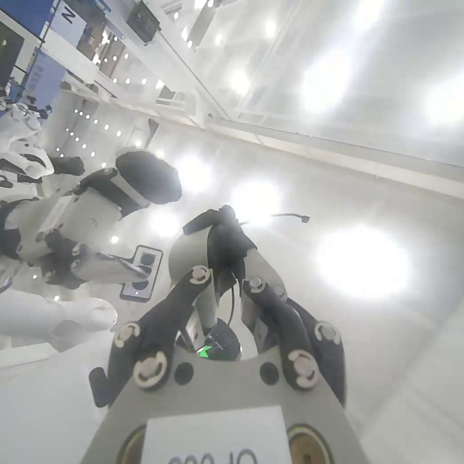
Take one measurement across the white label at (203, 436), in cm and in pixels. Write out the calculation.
Real span ~ 3.7 cm
Edges: (145, 436), (286, 436)
Span in the image = 286 - 145 = 141 px
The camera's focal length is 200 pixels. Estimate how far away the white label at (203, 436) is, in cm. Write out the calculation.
Distance = focal length * real span / span in the image = 200 * 3.7 / 141 = 5.2 cm
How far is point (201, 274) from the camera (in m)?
0.102
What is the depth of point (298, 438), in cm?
5.3
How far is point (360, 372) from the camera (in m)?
1.608
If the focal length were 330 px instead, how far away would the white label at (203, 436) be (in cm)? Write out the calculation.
Distance = focal length * real span / span in the image = 330 * 3.7 / 141 = 8.7 cm
